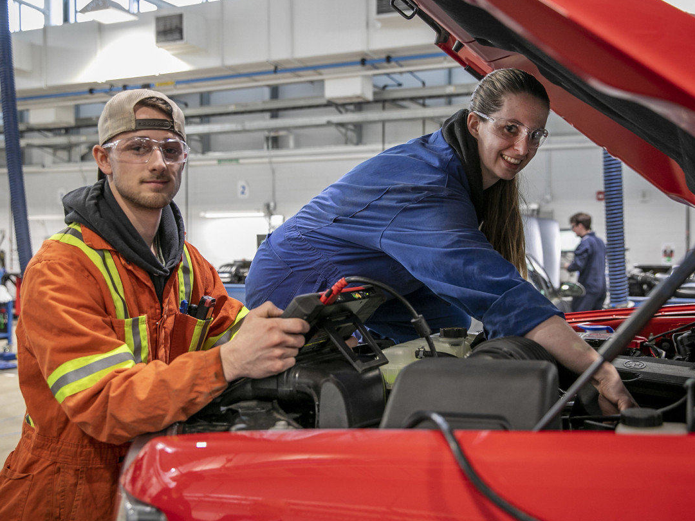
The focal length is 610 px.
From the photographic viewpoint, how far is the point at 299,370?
120 centimetres

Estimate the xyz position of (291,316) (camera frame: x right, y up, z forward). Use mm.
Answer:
(-104, -104, 1149)

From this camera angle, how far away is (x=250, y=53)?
24.1 feet

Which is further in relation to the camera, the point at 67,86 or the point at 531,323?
the point at 67,86

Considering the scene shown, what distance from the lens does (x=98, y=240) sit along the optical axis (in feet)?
4.58

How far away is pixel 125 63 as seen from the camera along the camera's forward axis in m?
7.97

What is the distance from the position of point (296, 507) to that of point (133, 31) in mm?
8266

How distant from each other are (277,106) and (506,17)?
9.49 metres

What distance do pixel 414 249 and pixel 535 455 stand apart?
0.77 m

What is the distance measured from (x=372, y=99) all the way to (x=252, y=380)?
26.2 ft

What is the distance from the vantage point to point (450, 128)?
1630mm

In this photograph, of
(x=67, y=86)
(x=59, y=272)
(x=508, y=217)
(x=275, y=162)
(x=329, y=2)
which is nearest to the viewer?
(x=59, y=272)

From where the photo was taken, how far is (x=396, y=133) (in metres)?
11.2

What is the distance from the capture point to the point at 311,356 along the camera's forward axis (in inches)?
51.4

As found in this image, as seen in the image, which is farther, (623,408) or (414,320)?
(414,320)

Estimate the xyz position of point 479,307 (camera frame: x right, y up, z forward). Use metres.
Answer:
(0.28, -0.10, 1.28)

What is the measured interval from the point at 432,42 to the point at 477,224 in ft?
18.0

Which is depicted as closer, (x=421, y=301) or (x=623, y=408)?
(x=623, y=408)

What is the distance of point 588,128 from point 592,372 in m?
1.20

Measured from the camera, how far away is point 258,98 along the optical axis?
11860 millimetres

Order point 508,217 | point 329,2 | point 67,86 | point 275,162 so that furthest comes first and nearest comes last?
point 275,162, point 67,86, point 329,2, point 508,217

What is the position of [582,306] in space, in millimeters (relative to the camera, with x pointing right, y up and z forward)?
(2440, -478, 6323)

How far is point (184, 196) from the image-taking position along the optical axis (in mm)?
12781
